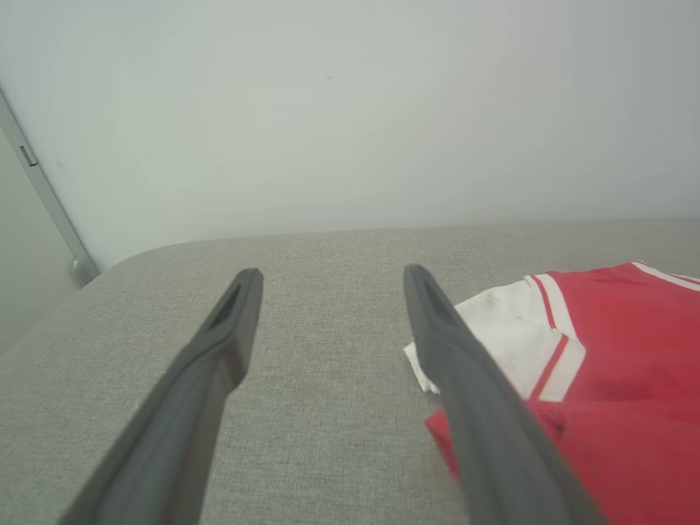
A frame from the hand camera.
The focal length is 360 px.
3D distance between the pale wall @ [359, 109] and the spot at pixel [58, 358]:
46.7cm
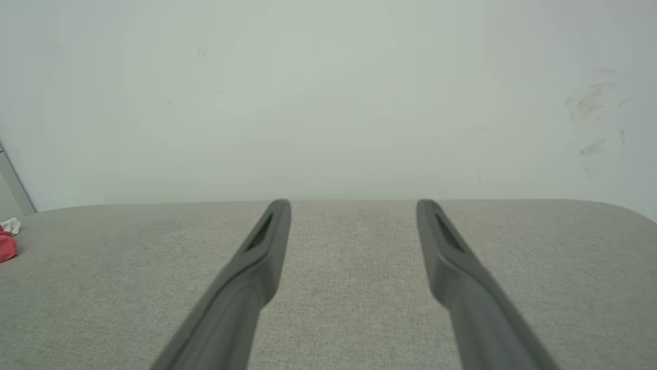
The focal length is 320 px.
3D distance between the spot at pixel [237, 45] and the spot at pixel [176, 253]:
42.9cm
